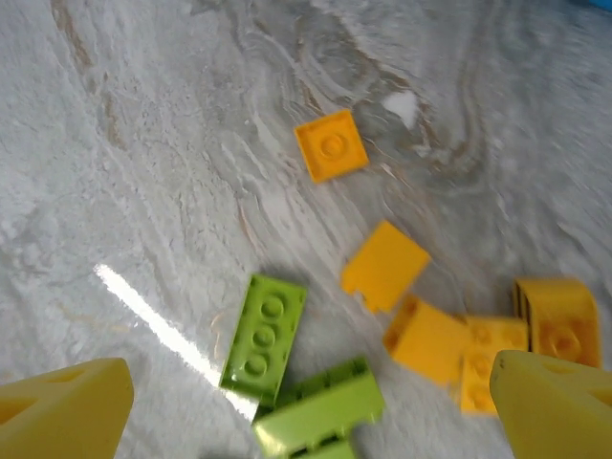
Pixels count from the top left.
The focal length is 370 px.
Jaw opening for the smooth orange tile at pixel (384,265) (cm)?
My estimate is 3.3 cm.
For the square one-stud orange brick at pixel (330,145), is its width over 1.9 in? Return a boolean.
False
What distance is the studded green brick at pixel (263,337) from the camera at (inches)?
The studded green brick at pixel (263,337) sits about 7.9 in away.
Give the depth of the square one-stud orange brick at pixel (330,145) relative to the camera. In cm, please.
I'd say 20.2 cm.
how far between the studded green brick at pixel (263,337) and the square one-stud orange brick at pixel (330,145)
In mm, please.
approx 109 mm
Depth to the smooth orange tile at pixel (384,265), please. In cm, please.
Approximately 19.4 cm.
